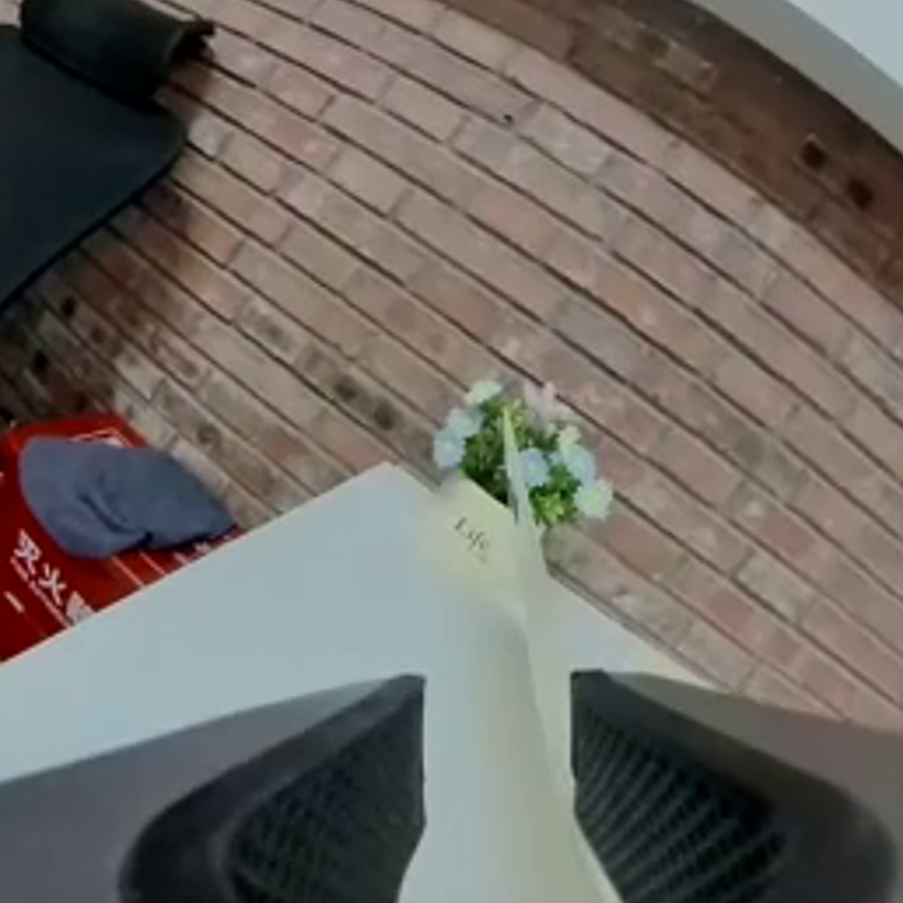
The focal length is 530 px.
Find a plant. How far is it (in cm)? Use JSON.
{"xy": [561, 481], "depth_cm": 48.9}
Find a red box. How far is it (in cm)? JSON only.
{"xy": [19, 593], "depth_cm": 56.3}
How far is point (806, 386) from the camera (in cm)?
59.9
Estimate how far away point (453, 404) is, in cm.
66.1
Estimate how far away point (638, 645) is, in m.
0.636
